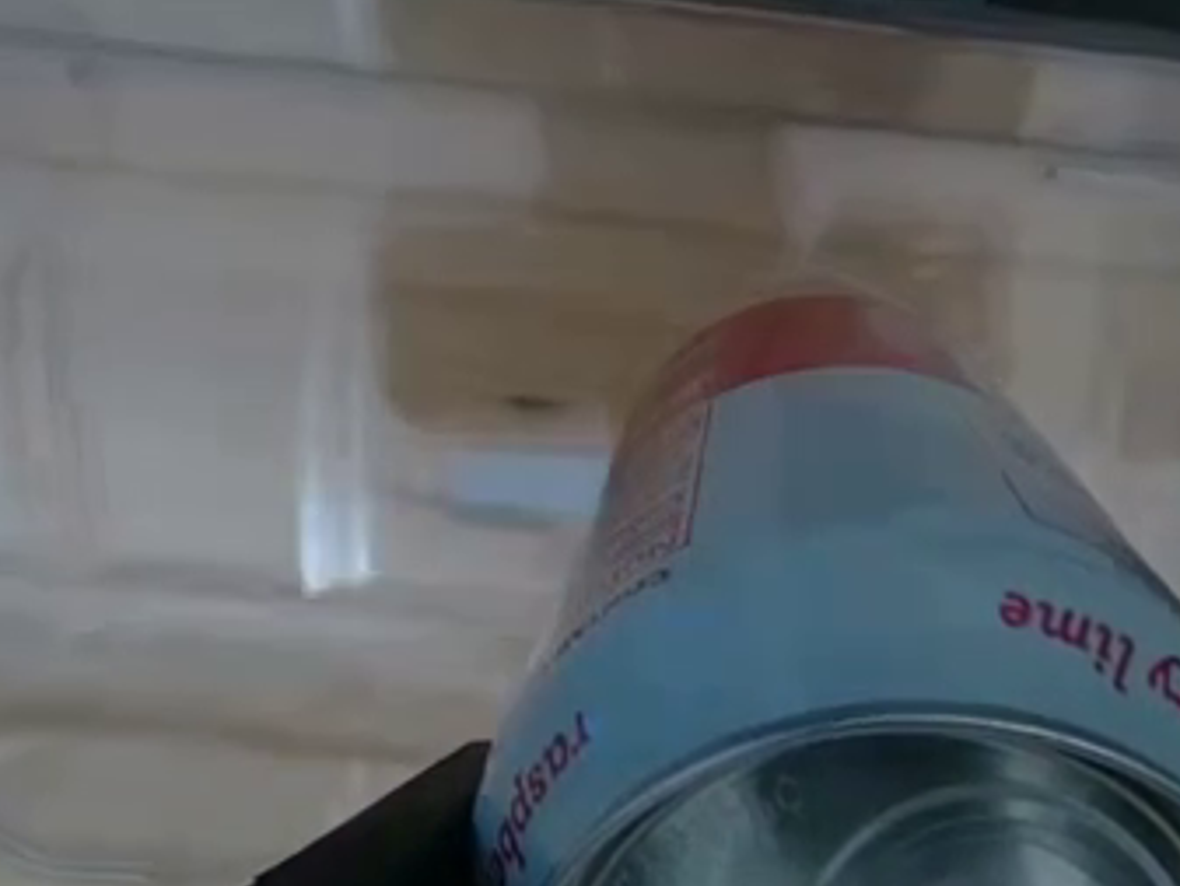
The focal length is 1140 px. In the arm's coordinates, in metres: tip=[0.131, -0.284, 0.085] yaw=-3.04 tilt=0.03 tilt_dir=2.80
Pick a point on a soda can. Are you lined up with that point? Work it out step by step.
Soda can: pixel (887, 814)
Spot straight below the gripper: (839, 783)
Gap right in the image ≈ -0.001 m
Gap up in the image ≈ 0.015 m (as if seen from straight overhead; perspective puts the point's pixel below the landing spot)
Image right, in the arm's axes = (cos(yaw), sin(yaw)) = (cos(-3.04), sin(-3.04)) = (-0.995, -0.101)
Image up, in the arm's axes = (-sin(yaw), cos(yaw)) = (0.101, -0.995)
Move = gap right × image right + gap up × image up = -0.001 × (-0.995, -0.101) + 0.015 × (0.101, -0.995) = (0.003, -0.015) m
Goal = tip + move = (0.131, -0.284) + (0.003, -0.015) = (0.134, -0.299) m
Distance to move = √(0.003² + (-0.015)²) = 0.015 m
Lined up (within 0.02 m)? 0.015 < 0.02, so yes
